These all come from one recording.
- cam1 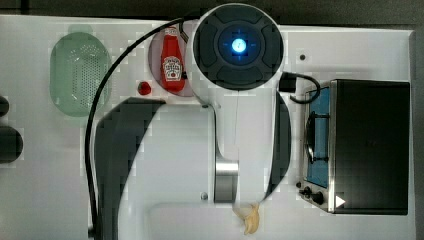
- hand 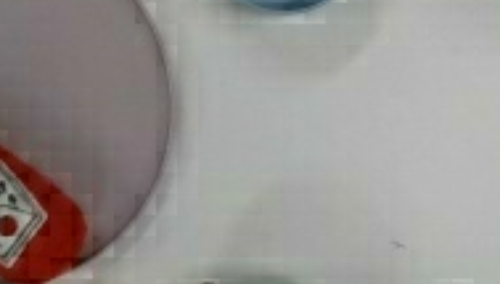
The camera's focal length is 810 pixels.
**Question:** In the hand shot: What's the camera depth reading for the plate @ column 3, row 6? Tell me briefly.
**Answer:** 50.8 cm from the camera.

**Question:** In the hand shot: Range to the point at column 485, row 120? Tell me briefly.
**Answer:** Around 55.3 cm.

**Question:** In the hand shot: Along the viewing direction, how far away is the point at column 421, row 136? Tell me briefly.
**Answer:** 54.7 cm from the camera.

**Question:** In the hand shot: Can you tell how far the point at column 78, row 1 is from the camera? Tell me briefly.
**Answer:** Roughly 51.4 cm.

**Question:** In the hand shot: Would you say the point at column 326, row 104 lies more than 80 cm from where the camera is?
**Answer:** No.

